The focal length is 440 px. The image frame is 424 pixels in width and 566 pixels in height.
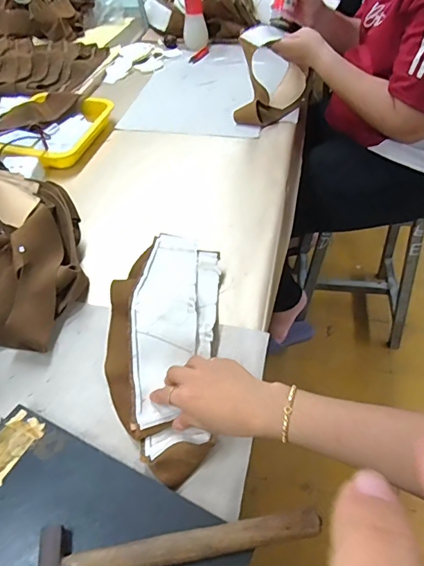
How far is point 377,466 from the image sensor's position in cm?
37.3

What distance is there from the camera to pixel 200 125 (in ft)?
3.27

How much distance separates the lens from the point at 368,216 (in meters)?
1.09

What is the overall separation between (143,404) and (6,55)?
3.765 ft

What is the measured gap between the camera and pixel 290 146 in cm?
90.0

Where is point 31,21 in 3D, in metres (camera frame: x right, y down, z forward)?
(-0.540, -0.783, 1.323)

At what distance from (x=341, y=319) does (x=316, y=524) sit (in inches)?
44.42

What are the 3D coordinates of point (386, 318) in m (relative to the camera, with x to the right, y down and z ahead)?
(0.578, 0.118, 1.466)

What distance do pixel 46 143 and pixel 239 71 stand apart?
53.4cm

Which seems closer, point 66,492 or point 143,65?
point 66,492

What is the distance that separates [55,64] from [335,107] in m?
0.73

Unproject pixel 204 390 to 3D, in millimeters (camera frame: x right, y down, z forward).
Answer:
(-8, 107, 443)

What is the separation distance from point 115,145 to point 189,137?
0.16 metres

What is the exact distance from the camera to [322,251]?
48.75 inches

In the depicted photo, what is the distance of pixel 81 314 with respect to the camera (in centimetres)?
62.8

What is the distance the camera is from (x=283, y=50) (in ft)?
3.07

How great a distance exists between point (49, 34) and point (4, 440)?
1281 mm

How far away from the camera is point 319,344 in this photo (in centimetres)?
151.6

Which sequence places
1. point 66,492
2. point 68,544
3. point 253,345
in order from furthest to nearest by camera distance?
point 253,345
point 66,492
point 68,544

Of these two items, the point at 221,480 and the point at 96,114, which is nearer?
the point at 221,480

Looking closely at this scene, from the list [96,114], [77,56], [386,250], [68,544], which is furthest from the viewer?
[386,250]

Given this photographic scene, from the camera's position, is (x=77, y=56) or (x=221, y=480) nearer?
(x=221, y=480)

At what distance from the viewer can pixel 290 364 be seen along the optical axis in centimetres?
165.1
